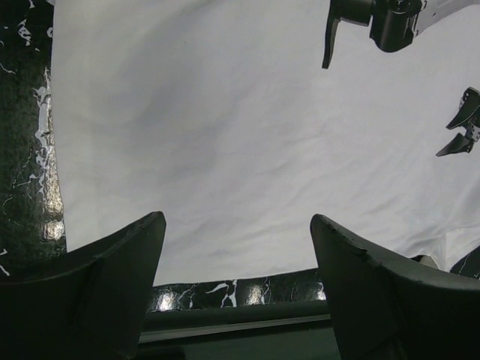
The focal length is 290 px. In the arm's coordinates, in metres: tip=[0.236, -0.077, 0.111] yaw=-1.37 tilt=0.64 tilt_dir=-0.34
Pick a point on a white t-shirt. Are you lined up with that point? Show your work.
White t-shirt: pixel (200, 112)
Where the gripper would land if lowered straight down: (193, 167)
Error right in the image ≈ 0.007 m
Error up in the image ≈ 0.044 m
Image right, in the arm's axes = (cos(yaw), sin(yaw)) = (cos(-1.37), sin(-1.37)) = (0.199, -0.980)
Image up, in the arm's axes = (-sin(yaw), cos(yaw)) = (0.980, 0.199)
Move = error right × image right + error up × image up = 0.007 × (0.199, -0.980) + 0.044 × (0.980, 0.199) = (0.045, 0.002) m
Target = tip + move = (0.236, -0.077) + (0.045, 0.002) = (0.281, -0.075) m
Distance to move = √(0.045² + 0.002²) = 0.045 m
Lined up (within 0.02 m)? 0.045 ≥ 0.02, so no
